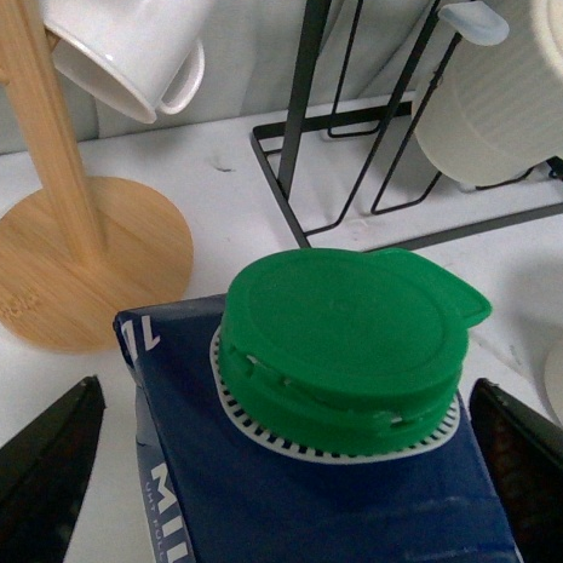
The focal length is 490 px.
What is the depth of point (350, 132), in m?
0.371
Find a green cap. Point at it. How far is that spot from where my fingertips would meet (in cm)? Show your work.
Where the fingertips would meet: at (274, 381), depth ≈ 10.2 cm
Green cap: at (348, 345), depth ≈ 6.0 cm
Ahead = object depth - fingertip depth = 6.0 - 10.2 = -4.2 cm
Right of the fingertips ≈ 0.5 cm
Down from the fingertips ≈ -1.3 cm
Distance = √(ahead² + right² + down²) = √((-4.2)² + 0.5² + (-1.3)²) = 4.4 cm
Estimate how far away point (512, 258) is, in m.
0.321
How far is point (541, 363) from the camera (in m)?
0.280
